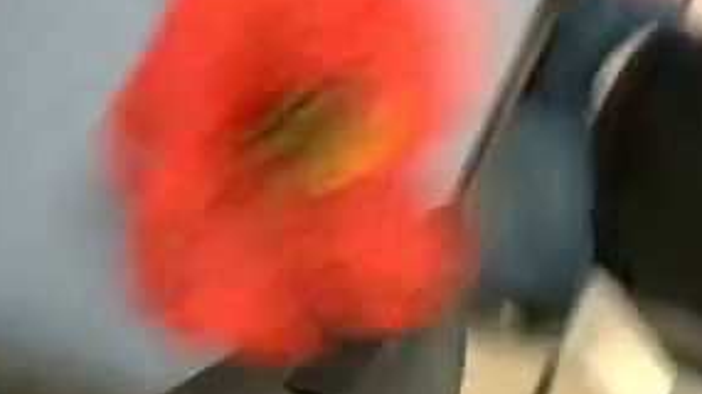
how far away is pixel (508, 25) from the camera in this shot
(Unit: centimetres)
50.9
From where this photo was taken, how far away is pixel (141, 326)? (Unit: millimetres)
381
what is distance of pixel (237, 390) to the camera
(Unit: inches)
2.6
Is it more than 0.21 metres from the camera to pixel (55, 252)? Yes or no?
yes
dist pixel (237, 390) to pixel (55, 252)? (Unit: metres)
0.300
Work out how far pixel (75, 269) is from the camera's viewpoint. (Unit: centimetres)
35.4
